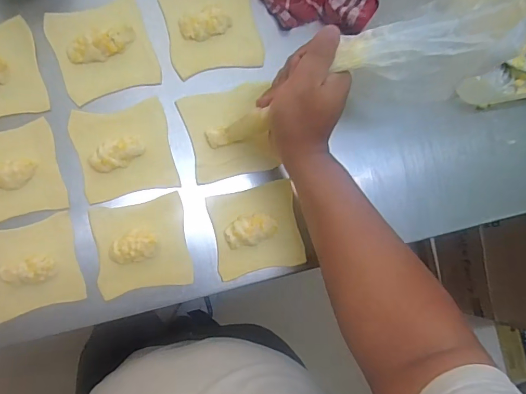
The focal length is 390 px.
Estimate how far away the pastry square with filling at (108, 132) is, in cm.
44.2
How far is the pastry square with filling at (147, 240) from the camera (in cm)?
44.1
